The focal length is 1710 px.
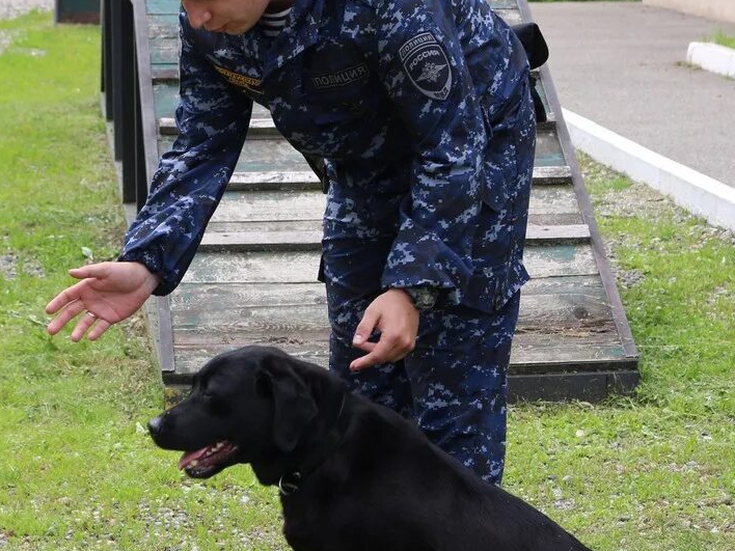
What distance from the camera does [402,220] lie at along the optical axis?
11.5 ft

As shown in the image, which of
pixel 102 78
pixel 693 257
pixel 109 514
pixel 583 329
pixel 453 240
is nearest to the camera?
pixel 453 240

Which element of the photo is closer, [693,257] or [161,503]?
[161,503]

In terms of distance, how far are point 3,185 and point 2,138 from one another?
165 centimetres

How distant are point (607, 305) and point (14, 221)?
389cm

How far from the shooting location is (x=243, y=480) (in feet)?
17.4

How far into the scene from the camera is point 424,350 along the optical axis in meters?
3.85

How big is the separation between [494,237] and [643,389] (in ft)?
8.52

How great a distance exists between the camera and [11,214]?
9.23 m

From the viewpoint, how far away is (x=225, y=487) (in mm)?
5253

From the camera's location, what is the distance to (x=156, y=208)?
3.84m

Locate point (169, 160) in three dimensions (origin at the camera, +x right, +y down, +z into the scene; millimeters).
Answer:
(-454, -264, 3910)

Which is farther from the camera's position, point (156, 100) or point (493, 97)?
point (156, 100)

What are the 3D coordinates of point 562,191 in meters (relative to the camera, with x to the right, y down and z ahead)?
(0.79, -0.34, 7.01)

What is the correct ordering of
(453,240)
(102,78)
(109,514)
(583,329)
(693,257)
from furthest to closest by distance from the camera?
(102,78), (693,257), (583,329), (109,514), (453,240)

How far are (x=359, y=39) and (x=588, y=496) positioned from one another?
7.09 ft

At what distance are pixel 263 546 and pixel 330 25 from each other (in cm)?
183

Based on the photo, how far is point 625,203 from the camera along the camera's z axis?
9.14 meters

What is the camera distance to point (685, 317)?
7.02 metres

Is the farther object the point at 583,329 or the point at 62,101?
the point at 62,101

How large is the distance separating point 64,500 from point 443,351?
1.75 m

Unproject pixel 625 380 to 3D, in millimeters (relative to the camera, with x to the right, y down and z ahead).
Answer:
(915, 372, 6123)

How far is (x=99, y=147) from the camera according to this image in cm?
1132
